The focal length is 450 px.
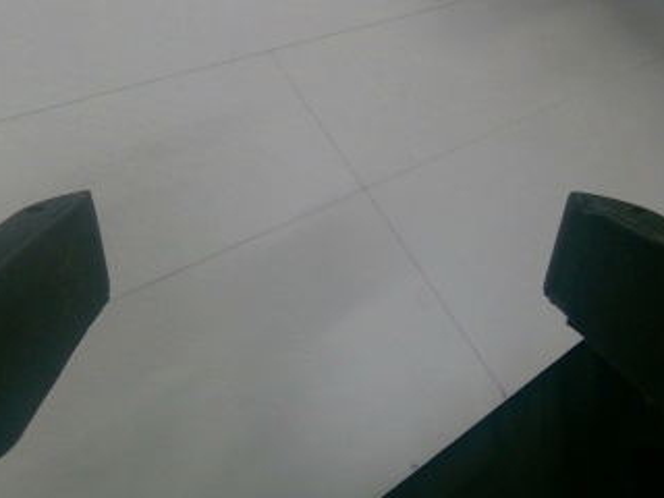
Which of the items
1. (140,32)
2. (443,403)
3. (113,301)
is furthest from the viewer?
(140,32)

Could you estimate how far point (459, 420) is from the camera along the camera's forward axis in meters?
0.18

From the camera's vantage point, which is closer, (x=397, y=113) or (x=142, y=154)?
(x=142, y=154)

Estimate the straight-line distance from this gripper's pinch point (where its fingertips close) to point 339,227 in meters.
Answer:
0.09

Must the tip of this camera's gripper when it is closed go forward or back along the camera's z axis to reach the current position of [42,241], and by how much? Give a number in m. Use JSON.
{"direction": "back", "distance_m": 0.041}

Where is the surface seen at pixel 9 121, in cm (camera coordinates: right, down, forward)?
(-13.6, -5.4, 17.8)

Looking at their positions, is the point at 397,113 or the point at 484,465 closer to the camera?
the point at 484,465

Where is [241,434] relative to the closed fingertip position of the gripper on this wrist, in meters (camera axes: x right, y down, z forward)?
(-0.028, 0.069, 0.047)

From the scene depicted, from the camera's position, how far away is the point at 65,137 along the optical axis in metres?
0.18

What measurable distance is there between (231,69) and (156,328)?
5.31 inches

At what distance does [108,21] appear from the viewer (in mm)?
214

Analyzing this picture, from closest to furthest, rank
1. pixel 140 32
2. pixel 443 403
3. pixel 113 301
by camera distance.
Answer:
pixel 113 301, pixel 443 403, pixel 140 32

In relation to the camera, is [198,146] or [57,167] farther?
[198,146]

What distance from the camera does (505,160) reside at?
0.25m

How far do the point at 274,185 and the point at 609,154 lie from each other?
19.9 cm

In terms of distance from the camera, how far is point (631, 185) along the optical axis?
265 millimetres

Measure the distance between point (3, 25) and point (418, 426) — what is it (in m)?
0.25

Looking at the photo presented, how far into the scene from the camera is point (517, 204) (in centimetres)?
23.6

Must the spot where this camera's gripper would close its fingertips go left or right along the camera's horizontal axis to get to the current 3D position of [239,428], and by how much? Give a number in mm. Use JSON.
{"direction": "left", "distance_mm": 29}

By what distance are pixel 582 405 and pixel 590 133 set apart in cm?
16.1

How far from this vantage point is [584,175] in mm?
258

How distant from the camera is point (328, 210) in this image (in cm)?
20.3

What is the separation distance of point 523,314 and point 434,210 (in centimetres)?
6.1

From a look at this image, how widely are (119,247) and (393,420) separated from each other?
0.12 metres

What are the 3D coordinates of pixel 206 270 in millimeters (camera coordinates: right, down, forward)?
(-50, 9, 176)

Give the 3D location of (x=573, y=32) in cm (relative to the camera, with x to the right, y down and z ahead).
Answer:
(16.1, -14.6, 31.4)

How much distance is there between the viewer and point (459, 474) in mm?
171
